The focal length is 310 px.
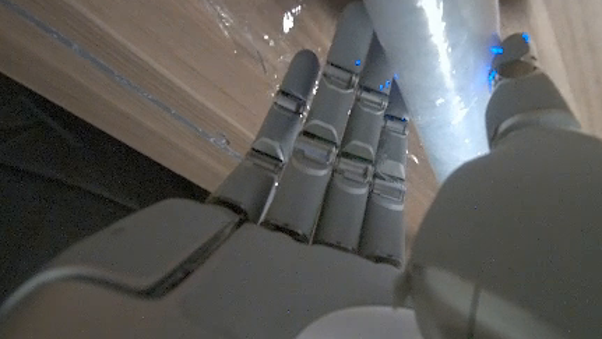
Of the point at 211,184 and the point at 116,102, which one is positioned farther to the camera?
the point at 211,184

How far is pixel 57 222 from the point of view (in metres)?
0.553

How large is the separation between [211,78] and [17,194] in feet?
1.393

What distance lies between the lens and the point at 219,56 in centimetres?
24.7

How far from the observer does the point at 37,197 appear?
545 millimetres

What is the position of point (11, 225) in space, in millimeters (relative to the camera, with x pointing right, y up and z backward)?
(-395, -74, -529)

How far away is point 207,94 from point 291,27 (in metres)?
0.142

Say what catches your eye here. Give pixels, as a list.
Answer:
- roll (421, 11)

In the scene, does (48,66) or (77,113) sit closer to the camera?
(48,66)

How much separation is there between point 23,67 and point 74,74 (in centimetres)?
10.3

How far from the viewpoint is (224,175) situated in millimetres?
514

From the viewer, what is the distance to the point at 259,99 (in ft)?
0.898

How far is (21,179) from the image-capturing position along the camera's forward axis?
1.771 ft

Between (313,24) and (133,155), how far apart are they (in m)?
0.526

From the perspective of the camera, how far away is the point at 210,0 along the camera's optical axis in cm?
20.2

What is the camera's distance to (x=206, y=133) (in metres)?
0.395

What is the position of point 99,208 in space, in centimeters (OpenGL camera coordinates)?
(-31.6, -6.0, -58.1)

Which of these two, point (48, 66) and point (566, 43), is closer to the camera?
point (566, 43)
